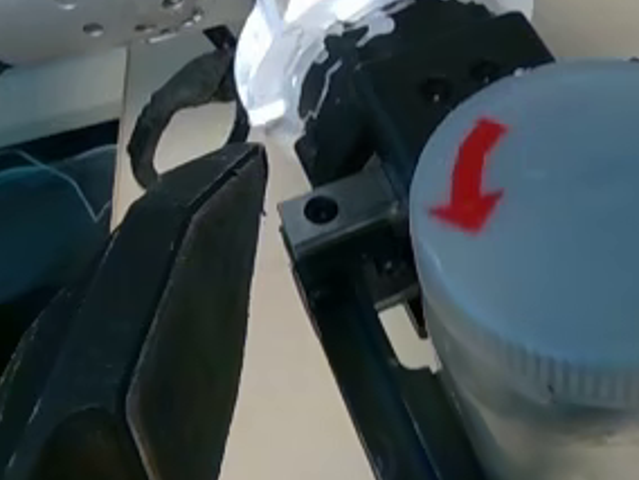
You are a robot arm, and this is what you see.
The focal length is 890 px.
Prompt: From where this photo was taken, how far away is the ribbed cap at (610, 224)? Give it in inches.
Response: 4.1 inches.

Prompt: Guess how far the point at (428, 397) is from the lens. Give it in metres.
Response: 0.147 metres.

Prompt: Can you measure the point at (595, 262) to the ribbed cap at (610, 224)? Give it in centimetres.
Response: 0.6 centimetres.

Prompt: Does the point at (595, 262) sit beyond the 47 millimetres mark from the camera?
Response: Yes.

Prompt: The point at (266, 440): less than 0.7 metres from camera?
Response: Yes.

